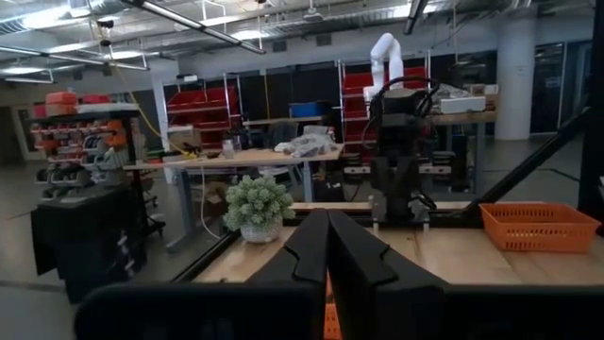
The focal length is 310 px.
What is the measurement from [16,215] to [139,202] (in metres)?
2.511

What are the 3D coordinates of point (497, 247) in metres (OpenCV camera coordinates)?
(0.362, 0.141, 0.566)

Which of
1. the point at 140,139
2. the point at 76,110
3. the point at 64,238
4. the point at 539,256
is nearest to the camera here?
the point at 539,256

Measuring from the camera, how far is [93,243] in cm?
189.7

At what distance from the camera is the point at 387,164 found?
0.513m

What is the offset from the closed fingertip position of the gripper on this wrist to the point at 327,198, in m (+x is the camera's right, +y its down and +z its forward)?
(0.239, 0.252, 3.062)

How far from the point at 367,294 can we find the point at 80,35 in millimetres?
5842

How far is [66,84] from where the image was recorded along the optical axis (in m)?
4.912

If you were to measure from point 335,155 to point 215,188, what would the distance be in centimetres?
183.2

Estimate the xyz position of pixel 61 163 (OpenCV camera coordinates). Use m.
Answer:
(-2.172, -0.078, 2.711)

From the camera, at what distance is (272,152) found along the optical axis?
8.849ft

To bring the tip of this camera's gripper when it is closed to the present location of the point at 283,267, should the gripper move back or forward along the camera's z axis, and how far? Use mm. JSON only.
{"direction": "back", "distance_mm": 45}

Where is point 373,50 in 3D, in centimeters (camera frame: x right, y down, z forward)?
(51.9, -91.3, 227.8)

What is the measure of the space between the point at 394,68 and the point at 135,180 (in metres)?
2.329

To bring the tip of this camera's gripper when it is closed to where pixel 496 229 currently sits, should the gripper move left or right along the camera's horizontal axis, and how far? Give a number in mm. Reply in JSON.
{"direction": "right", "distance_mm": 344}

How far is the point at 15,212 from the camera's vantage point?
3.739 meters

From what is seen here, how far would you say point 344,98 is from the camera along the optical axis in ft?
14.032

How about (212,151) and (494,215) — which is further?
(212,151)

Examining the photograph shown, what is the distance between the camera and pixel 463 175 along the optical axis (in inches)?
125.62

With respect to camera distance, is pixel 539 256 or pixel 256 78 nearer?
pixel 539 256

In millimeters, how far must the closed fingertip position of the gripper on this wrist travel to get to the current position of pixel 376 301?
52

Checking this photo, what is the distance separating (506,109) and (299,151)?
12.054ft

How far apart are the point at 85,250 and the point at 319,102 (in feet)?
11.034

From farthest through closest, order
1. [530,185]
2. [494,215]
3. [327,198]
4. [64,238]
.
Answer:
[530,185] > [327,198] > [64,238] > [494,215]

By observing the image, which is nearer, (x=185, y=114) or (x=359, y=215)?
(x=359, y=215)

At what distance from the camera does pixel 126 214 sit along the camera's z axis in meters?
2.299

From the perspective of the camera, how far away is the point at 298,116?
14.643 ft
